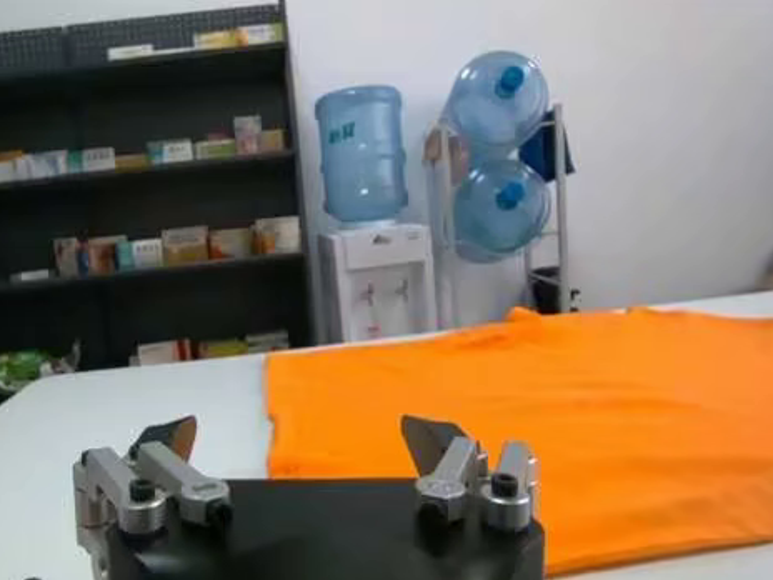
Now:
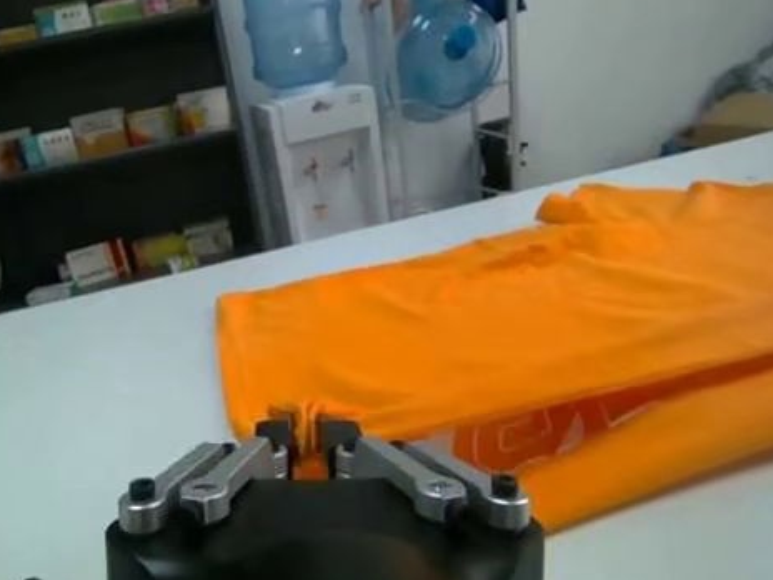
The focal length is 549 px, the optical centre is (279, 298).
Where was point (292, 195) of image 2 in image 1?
[348, 315]
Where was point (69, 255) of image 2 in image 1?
[140, 348]
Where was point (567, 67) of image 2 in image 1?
[620, 225]
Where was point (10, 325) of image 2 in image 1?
[91, 383]
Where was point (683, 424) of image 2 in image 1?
[588, 479]
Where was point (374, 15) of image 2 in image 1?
[434, 168]
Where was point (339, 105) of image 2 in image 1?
[397, 240]
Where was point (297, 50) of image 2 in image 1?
[363, 191]
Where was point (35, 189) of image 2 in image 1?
[122, 286]
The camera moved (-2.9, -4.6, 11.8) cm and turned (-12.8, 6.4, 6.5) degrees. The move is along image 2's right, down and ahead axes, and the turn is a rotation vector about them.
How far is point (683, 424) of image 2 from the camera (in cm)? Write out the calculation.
Same point in image 1: (588, 479)
Lens distortion: small
Corrected for the turn = (588, 479) rotated by (12.8, -6.4, -6.5) degrees = (512, 316)
Disparity in x = 512 - 683 = -171 px
Pixels from centre = 512 - 279 = 233 px
Depth = (focal length × move right - pixels from centre × move ahead) / disparity = (549 × (-2.9) - 233 × 11.8) / (-171) = (-1592.1 - 2749.4) / (-171) = -4341.5 / (-171) = 25.4 cm
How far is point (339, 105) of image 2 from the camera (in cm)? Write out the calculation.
Same point in image 1: (397, 240)
Lens distortion: small
Corrected for the turn = (397, 240) rotated by (12.8, -6.4, -6.5) degrees = (324, 103)
Disparity in x = 324 - 339 = -15 px
Pixels from centre = 324 - 279 = 45 px
Depth = (focal length × move right - pixels from centre × move ahead) / disparity = (549 × (-2.9) - 45 × 11.8) / (-15) = (-1592.1 - 531) / (-15) = -2123.1 / (-15) = 141.5 cm
